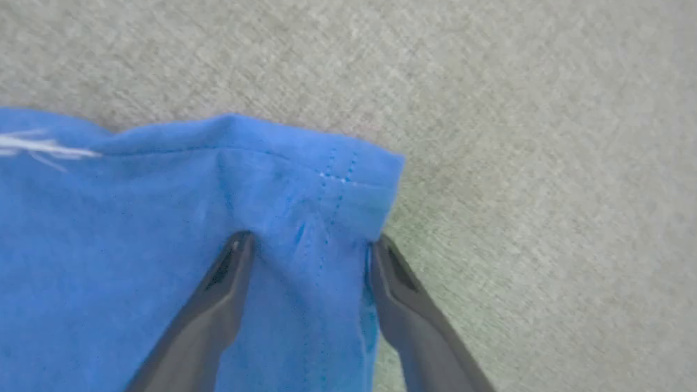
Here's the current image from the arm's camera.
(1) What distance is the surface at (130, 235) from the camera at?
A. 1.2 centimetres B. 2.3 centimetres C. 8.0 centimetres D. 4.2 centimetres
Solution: C
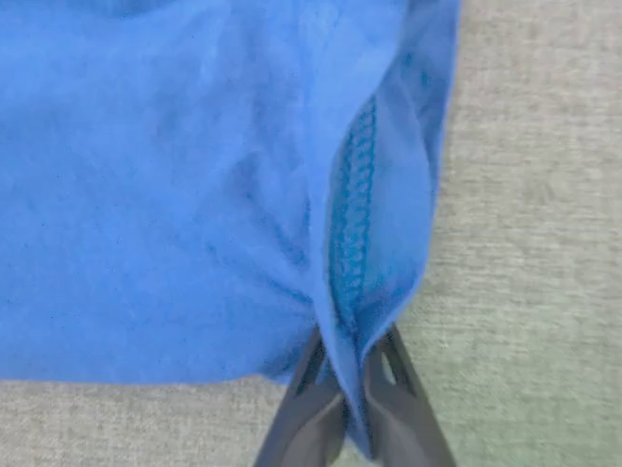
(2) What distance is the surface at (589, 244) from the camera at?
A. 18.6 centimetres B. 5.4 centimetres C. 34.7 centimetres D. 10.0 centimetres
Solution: D
